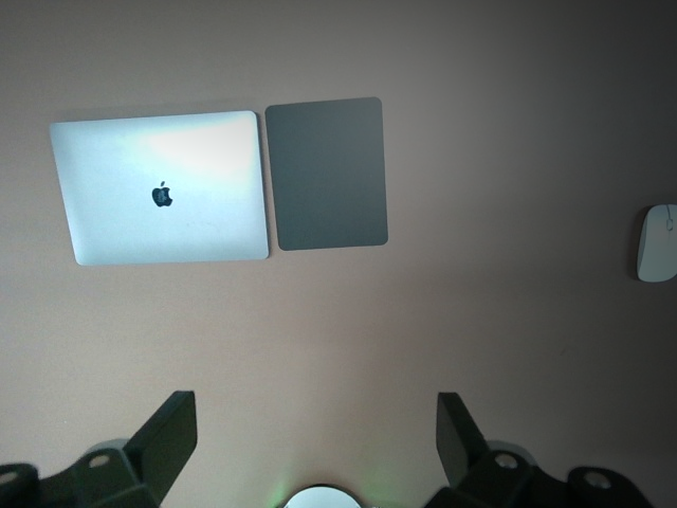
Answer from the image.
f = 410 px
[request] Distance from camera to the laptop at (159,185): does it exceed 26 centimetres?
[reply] Yep
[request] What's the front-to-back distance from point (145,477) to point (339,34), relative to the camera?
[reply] Something like 43.3 centimetres.
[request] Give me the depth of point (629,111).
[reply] 55.3 centimetres.
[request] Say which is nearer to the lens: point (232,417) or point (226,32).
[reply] Going with point (226,32).
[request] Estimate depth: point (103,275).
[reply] The camera is 64.0 centimetres from point (103,275).
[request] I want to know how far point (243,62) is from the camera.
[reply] It's about 55.9 centimetres away.
